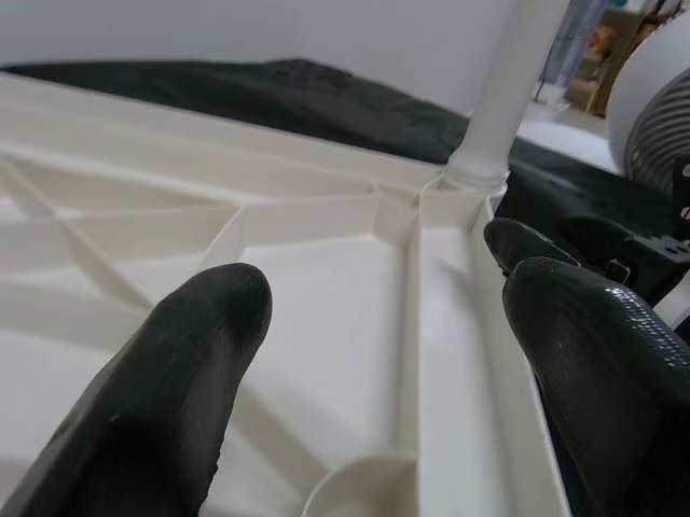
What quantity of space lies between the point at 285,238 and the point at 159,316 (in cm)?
18.3

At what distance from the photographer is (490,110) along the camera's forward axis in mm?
318

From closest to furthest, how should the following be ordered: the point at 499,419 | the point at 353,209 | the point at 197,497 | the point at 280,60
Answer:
the point at 197,497
the point at 499,419
the point at 353,209
the point at 280,60

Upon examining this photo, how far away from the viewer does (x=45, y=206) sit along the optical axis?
23.0 centimetres

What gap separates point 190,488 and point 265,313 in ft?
0.129

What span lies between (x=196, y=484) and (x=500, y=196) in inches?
12.54

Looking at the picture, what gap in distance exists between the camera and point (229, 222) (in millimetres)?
219

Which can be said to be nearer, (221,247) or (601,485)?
(601,485)

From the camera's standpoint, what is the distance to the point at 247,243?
0.776 feet

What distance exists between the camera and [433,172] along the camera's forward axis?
1.112 feet

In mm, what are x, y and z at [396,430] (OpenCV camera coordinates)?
(16, 59, 152)

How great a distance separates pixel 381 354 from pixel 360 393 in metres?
0.026

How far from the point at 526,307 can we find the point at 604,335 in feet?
0.074

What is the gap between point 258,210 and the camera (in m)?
0.232

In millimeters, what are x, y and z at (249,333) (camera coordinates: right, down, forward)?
(-19, 15, 86)

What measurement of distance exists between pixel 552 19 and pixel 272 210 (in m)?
0.225

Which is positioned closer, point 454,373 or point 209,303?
point 209,303

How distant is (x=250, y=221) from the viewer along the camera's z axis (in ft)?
0.763

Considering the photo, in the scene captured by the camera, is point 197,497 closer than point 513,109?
Yes

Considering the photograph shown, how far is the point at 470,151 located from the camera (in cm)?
32.9

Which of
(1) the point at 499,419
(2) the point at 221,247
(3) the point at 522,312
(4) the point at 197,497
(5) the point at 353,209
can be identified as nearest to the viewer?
(4) the point at 197,497

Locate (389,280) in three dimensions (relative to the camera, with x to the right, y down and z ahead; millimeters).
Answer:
(22, 12, 244)

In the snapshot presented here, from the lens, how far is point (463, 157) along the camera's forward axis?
1.087 ft
